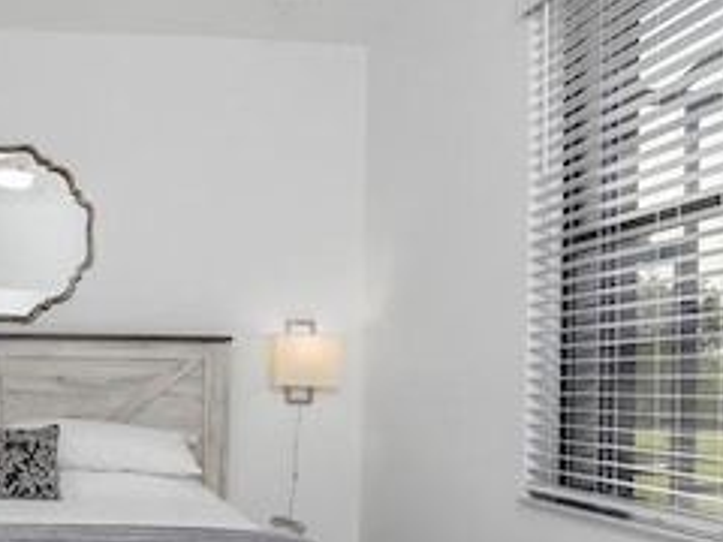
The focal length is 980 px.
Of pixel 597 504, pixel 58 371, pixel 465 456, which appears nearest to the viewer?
pixel 597 504

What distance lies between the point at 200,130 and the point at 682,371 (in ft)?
8.58

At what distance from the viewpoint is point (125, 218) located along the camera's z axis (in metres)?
4.29

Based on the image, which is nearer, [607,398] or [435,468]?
[607,398]

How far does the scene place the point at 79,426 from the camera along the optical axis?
3.72 metres

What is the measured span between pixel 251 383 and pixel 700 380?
2.37 metres

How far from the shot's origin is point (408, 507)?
3826mm

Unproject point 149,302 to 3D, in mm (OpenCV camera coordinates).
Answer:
(-945, 136, 4277)

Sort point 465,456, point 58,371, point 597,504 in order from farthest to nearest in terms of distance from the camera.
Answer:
point 58,371 → point 465,456 → point 597,504

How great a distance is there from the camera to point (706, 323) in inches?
92.6

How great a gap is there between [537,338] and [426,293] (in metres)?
0.84

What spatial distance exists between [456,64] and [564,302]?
1.12 meters

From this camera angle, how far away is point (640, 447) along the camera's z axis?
2.55 meters

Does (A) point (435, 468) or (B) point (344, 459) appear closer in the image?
(A) point (435, 468)

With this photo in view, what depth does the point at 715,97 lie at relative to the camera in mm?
2367

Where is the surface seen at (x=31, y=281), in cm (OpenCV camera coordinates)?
(-144, 4, 411)

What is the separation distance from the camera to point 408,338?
394 centimetres

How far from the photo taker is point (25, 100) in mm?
4203

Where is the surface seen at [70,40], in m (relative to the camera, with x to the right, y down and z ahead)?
(-1.28, -1.01, 4.28)

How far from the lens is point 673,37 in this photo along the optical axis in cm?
254

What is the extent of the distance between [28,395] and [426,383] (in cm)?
165

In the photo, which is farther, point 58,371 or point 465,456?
point 58,371

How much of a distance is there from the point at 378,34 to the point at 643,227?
2173 mm
